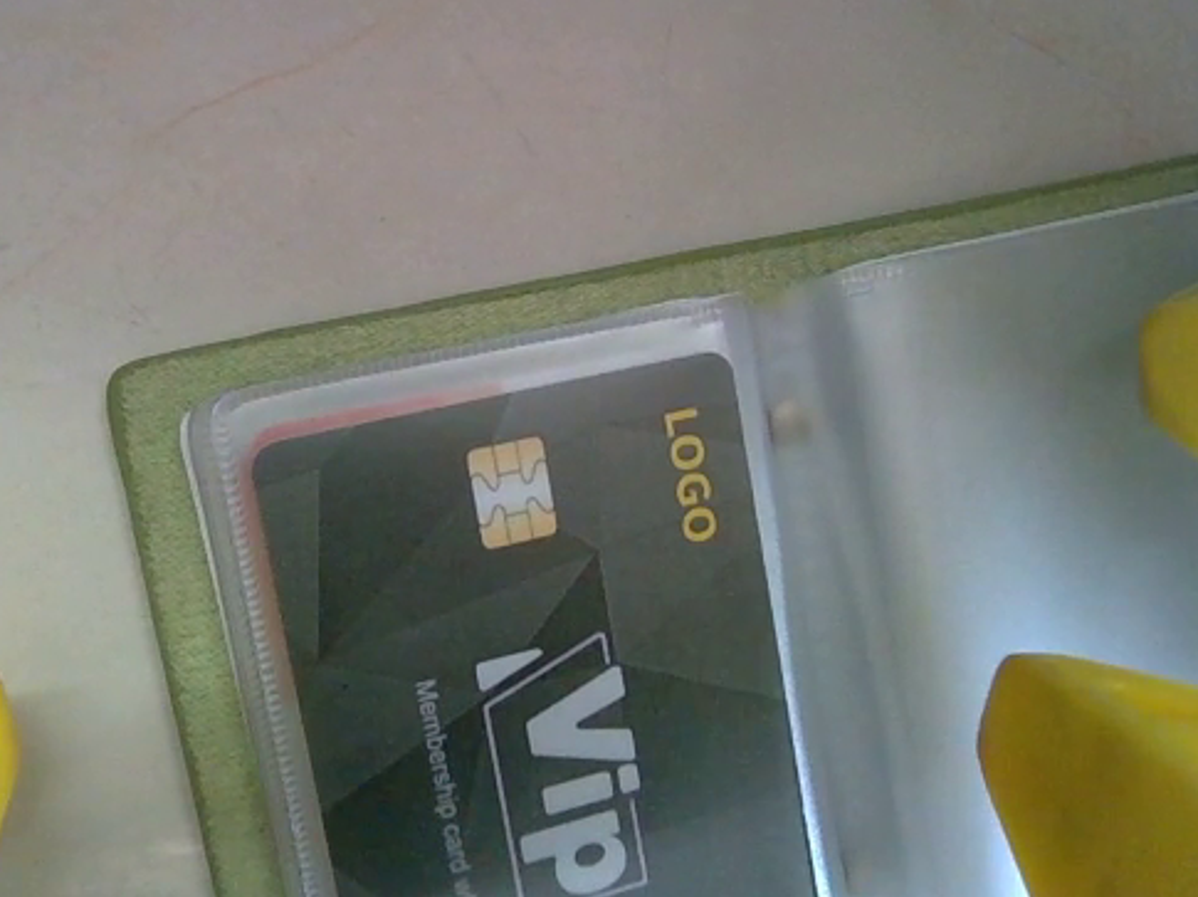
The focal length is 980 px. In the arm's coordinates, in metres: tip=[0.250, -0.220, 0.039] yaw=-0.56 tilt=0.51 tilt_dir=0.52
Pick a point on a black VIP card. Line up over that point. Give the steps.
Black VIP card: pixel (522, 584)
Going straight down, the gripper lands at: (468, 672)
Error right in the image ≈ 0.006 m
Error up in the image ≈ 0.009 m
Image right, in the arm's axes = (cos(yaw), sin(yaw)) = (cos(-0.56), sin(-0.56)) = (0.847, -0.531)
Image up, in the arm's axes = (-sin(yaw), cos(yaw)) = (0.531, 0.847)
Move = error right × image right + error up × image up = 0.006 × (0.847, -0.531) + 0.009 × (0.531, 0.847) = (0.010, 0.004) m
Goal = tip + move = (0.250, -0.220) + (0.010, 0.004) = (0.260, -0.216) m
Distance to move = √(0.010² + 0.004²) = 0.011 m
Lined up before the move (within 0.02 m)? 0.011 < 0.02, so yes
